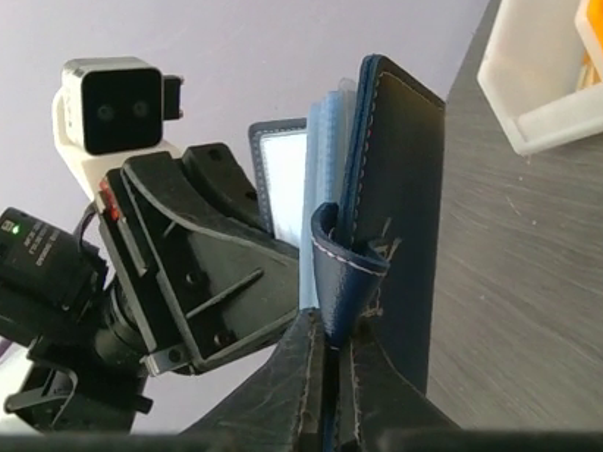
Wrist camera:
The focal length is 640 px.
How far back from the lens is point (366,283), in mm?
Answer:
117
Could you estimate how far point (99,40) is from the camera, in mm?
Answer:
727
Measure how much further back point (364,373) is relative to point (279,446). [mm]
Answer:
29
What's the distance to point (60,37) from the camera position, in mm?
Answer:
721
Is it point (327,311) or point (197,81) that's farther from the camera?
Answer:
point (197,81)
What's the as-the-crow-flies distance from point (60,37) to point (99,40), in mm?
Answer:
40
